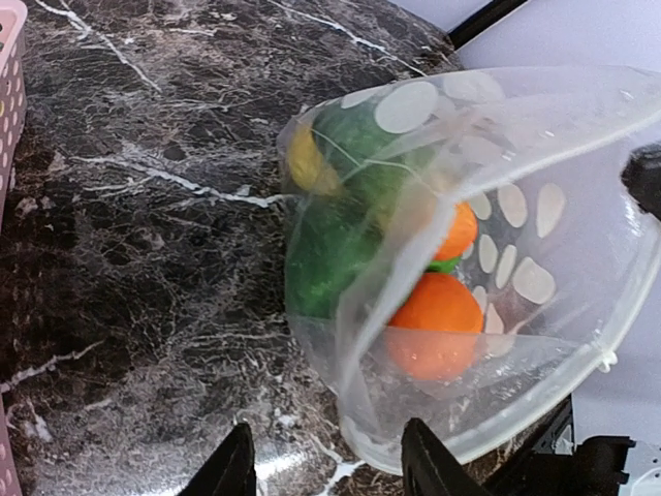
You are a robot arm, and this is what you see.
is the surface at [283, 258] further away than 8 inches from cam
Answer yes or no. Yes
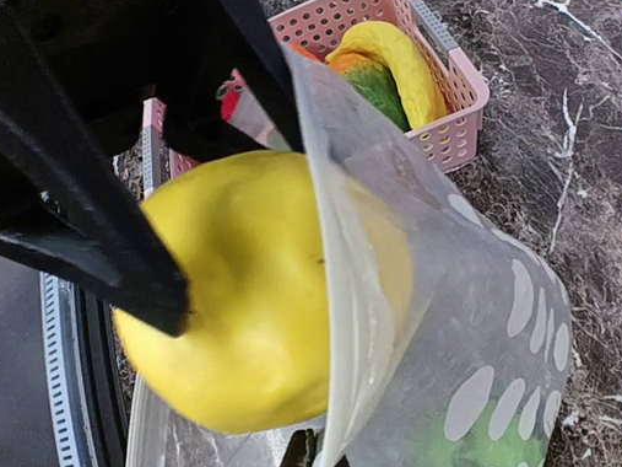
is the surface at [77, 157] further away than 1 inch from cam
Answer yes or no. Yes
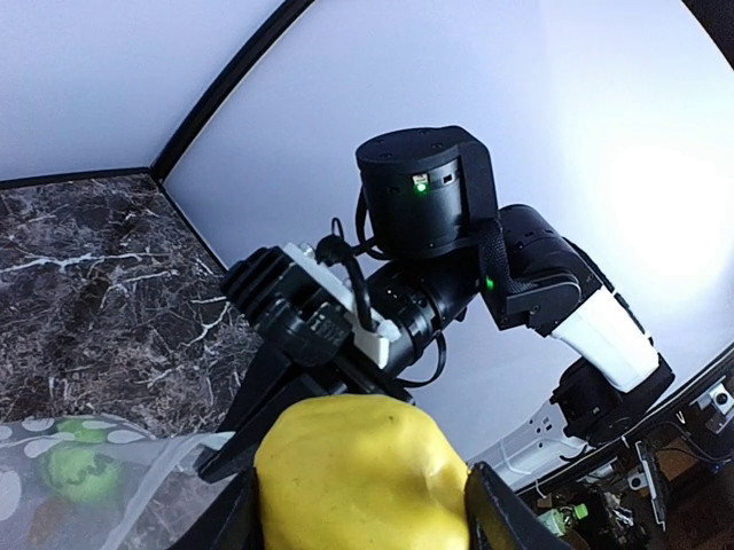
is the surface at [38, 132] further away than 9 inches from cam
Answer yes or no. Yes
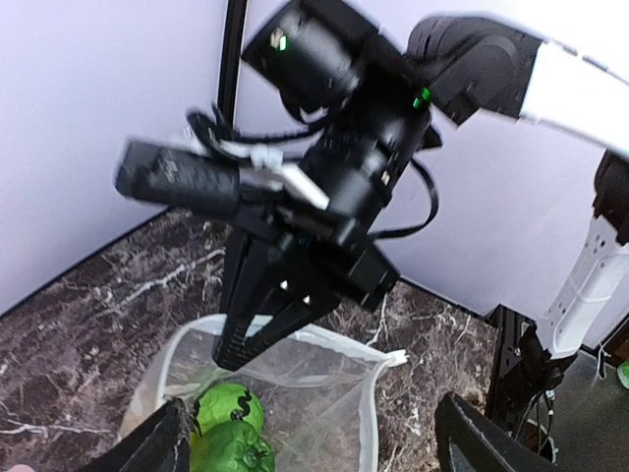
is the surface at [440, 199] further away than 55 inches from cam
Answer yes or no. No
